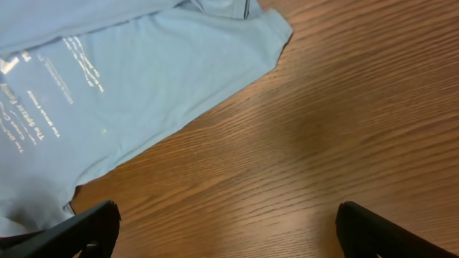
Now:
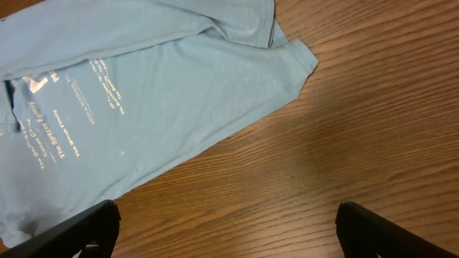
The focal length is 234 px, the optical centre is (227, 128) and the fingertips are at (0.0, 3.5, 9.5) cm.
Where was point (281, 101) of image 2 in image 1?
[259, 72]
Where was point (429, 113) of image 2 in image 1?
[395, 79]
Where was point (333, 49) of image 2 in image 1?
[307, 19]
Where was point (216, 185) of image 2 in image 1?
[199, 158]
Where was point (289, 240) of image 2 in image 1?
[271, 206]
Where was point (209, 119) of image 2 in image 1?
[190, 93]
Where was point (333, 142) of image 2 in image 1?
[309, 110]
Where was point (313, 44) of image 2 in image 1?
[288, 15]
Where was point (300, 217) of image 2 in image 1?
[280, 184]
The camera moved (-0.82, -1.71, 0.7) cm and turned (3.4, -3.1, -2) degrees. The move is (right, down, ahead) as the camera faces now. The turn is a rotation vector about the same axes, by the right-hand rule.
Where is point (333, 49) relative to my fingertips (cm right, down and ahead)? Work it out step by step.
Same point in image 1: (307, 19)
Lens distortion: small
Without the rotation = (307, 19) rotated by (-3.4, 3.1, 2) degrees = (323, 36)
Parallax in y = 36 - 49 = -13 px
Pixels from centre = 36 - 128 = -92 px
Depth = (focal length * move down - pixels from centre * move ahead) / parallax = (234 * (-1.71) - (-92) * 0.7) / (-13) = (-400.14 - (-64.4)) / (-13) = -335.74 / (-13) = 25.8 cm
Right of the camera ≈ 11.9 cm
Down from the camera ≈ -8.7 cm
From the fingertips = (right, down, depth) - fingertips = (11.9, -8.7, 25.8) - (0.0, 3.5, 9.5) = (11.9, -12.2, 16.3) cm
Between the fingers? no
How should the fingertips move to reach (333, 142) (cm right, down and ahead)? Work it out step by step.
Same point in image 1: (309, 110)
Lens distortion: small
Without the rotation = (309, 110) rotated by (-3.4, 3.1, 2) degrees = (324, 127)
Parallax in y = 127 - 142 = -15 px
Pixels from centre = 127 - 128 = -1 px
Depth = (focal length * move down - pixels from centre * move ahead) / parallax = (234 * (-1.71) - (-1) * 0.7) / (-15) = (-400.14 - (-0.7)) / (-15) = -399.44 / (-15) = 26.6 cm
Right of the camera ≈ 12.2 cm
Down from the camera ≈ 1.6 cm
From the fingertips = (right, down, depth) - fingertips = (12.2, 1.6, 26.6) - (0.0, 3.5, 9.5) = (12.2, -1.9, 17.1) cm
Between the fingers? no
